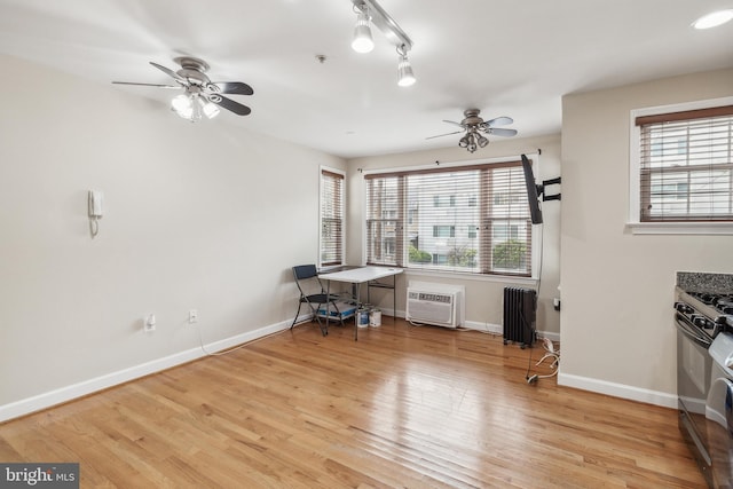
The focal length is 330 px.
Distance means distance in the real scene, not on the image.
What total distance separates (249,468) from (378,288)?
3.53 m

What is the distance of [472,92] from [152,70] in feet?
8.21

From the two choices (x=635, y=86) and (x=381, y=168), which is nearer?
(x=635, y=86)

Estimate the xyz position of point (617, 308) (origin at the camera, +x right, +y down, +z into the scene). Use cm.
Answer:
(202, 52, 269)

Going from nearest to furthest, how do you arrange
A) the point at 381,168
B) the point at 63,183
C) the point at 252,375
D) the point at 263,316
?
the point at 63,183 < the point at 252,375 < the point at 263,316 < the point at 381,168

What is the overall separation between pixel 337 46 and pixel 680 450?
10.7 ft

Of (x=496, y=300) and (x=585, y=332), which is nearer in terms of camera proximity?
(x=585, y=332)

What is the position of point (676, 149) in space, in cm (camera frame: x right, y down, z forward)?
(236, -72, 255)

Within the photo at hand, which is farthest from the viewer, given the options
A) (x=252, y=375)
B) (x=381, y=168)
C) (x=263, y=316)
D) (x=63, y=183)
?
(x=381, y=168)

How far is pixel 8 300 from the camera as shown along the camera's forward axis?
7.59ft

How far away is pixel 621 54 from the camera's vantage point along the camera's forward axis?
2.20m

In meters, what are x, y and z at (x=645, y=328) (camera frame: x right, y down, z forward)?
(2.17, 0.65, 2.60)

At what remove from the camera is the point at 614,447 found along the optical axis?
6.72 feet

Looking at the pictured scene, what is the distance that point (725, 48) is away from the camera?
7.00 feet

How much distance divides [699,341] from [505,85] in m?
2.13

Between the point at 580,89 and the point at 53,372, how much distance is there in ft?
15.4

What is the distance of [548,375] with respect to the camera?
10.1 ft

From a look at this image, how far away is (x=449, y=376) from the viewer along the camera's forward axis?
307 centimetres

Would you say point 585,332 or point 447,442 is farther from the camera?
point 585,332

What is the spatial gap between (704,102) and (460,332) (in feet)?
10.4

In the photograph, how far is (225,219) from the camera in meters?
3.70

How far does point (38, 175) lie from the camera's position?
2418 mm

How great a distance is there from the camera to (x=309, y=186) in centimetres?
479
